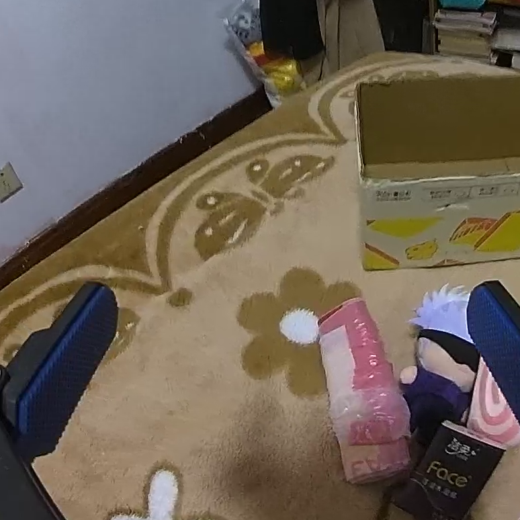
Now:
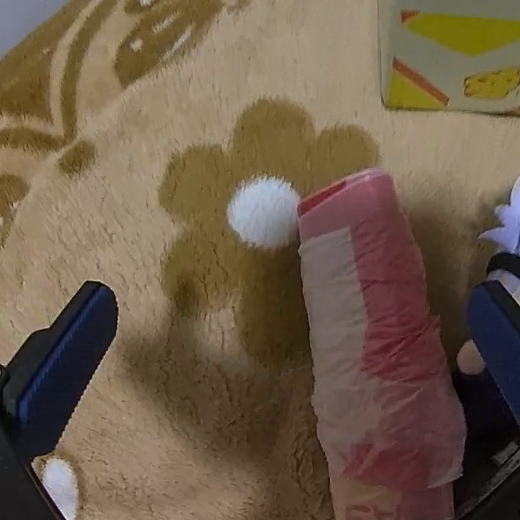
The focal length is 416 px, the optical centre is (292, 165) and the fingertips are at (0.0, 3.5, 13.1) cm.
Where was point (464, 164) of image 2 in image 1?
[410, 294]
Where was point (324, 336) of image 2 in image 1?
[333, 377]
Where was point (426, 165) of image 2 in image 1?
[388, 297]
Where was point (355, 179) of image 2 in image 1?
[346, 303]
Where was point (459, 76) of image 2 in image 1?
[402, 249]
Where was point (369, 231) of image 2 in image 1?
[354, 325]
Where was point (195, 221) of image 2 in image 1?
[260, 331]
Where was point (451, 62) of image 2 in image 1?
[396, 242]
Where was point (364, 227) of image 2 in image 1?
[351, 324]
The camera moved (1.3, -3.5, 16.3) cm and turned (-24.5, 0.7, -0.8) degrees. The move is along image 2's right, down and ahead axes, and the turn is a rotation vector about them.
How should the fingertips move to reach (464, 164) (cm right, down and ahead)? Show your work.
Same point in image 1: (410, 294)
Lens distortion: significant, but it mostly cancels in the depth
With the camera's turn undone = (410, 294) rotated by (24.5, -0.7, 0.8) degrees = (400, 113)
Parallax in x = 400 - 464 = -64 px
Pixels from centre = 400 - 292 = 108 px
Depth = (focal length * move right - pixels from centre * move ahead) / parallax = (416 * 1.3 - 108 * 16.3) / (-64) = (540.8 - 1760.4) / (-64) = -1219.6 / (-64) = 19.1 cm
Right of the camera ~ 8.4 cm
Down from the camera ~ -0.1 cm
From the fingertips = (right, down, depth) - fingertips = (8.4, -0.1, 19.1) - (0.0, 3.5, 13.1) = (8.4, -3.6, 6.0) cm
Between the fingers? no
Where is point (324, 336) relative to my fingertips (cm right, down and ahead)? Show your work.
Same point in image 1: (333, 377)
Lens distortion: too large to triangulate
Depth by eye ~ 13.8 cm
Right of the camera ~ 1.1 cm
Down from the camera ~ 6.1 cm
From the fingertips = (right, down, depth) - fingertips = (1.1, 6.1, 13.8) - (0.0, 3.5, 13.1) = (1.1, 2.6, 0.7) cm
Between the fingers? no
